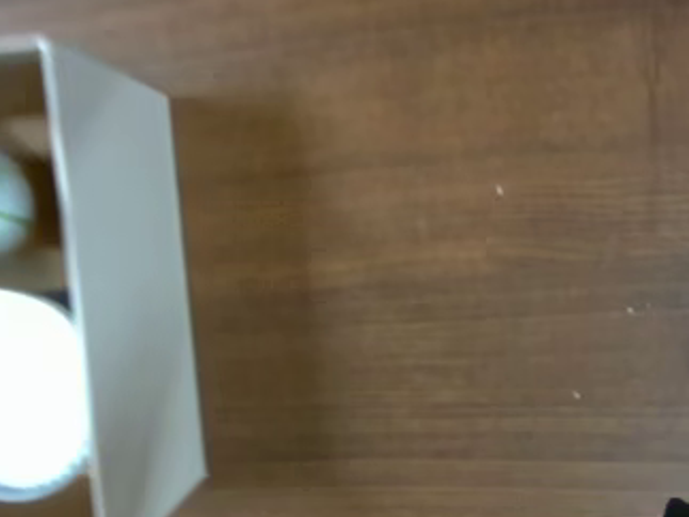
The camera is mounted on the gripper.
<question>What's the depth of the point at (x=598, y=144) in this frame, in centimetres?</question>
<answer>Approximately 30.6 centimetres.</answer>
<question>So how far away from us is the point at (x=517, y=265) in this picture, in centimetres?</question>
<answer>Estimated at 31.2 centimetres.</answer>
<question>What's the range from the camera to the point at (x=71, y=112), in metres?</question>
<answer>About 0.237 metres.</answer>
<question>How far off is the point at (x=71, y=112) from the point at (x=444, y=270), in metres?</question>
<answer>Around 0.169 metres, point to point.</answer>
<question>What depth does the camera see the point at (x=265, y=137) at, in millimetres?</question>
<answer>325 millimetres.</answer>
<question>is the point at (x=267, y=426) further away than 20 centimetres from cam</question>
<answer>Yes</answer>
